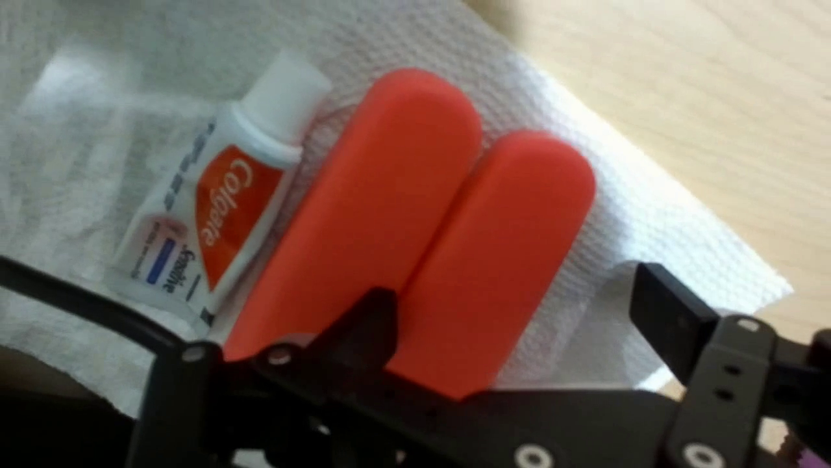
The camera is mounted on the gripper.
I'd like to know the width of the oblong red-orange plastic-looking case seen at <408, 147>.
A. 3.8 centimetres B. 6.5 centimetres
A
For a two-finger grasp, how wide is the toothpaste tube?
A. 6.6 centimetres B. 1.6 centimetres C. 3.2 centimetres
C
Tell me how long the oblong red-orange plastic-looking case seen at <408, 147> is, end to end.
A. 23.3 centimetres B. 8.4 centimetres C. 14.0 centimetres
B
